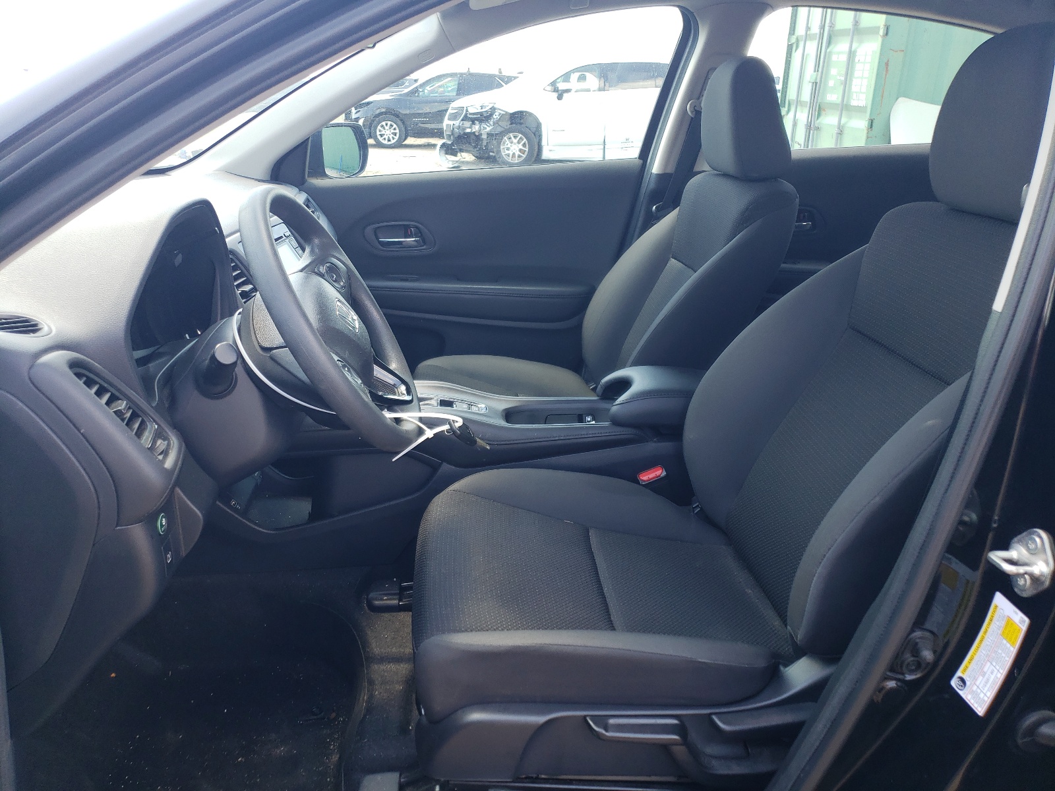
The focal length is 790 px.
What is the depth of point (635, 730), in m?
0.91
